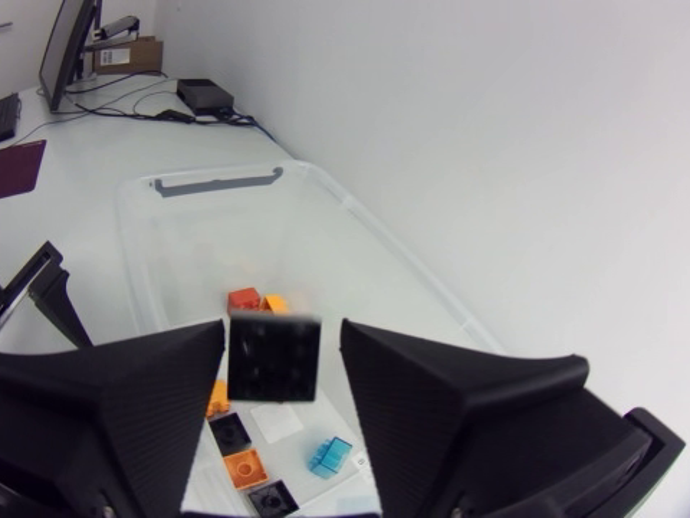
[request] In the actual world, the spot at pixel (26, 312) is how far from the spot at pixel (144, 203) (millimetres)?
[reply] 233
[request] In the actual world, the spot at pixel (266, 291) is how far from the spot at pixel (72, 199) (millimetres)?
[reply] 378
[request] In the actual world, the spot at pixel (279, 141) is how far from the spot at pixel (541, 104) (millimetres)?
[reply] 616
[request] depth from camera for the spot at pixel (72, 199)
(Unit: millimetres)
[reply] 394
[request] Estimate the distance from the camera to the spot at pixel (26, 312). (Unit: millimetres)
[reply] 237
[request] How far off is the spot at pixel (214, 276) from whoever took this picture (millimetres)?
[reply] 314
